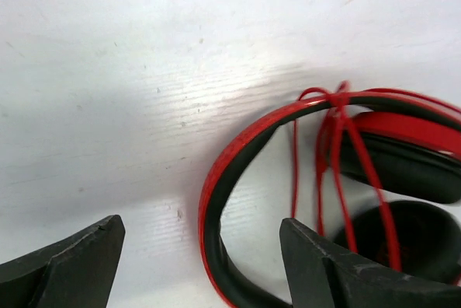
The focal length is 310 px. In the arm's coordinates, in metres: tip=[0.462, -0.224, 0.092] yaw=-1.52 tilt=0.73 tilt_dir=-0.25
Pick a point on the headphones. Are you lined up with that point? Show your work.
Headphones: at (402, 147)
Where the gripper would land if it went straight down: (180, 196)
Error right in the picture ≈ 0.117 m
Error up in the picture ≈ 0.035 m
Picture right, in the arm's axes = (cos(yaw), sin(yaw)) = (cos(-1.52), sin(-1.52)) = (0.051, -0.999)
Picture up, in the arm's axes = (-sin(yaw), cos(yaw)) = (0.999, 0.051)
Move = error right · picture right + error up · picture up = 0.117 · (0.051, -0.999) + 0.035 · (0.999, 0.051) = (0.041, -0.115) m
Target = tip + move = (0.462, -0.224) + (0.041, -0.115) = (0.503, -0.339) m
Length of the move = √(0.041² + (-0.115)²) = 0.122 m
Lined up (within 0.02 m)? 0.122 ≥ 0.02, so no
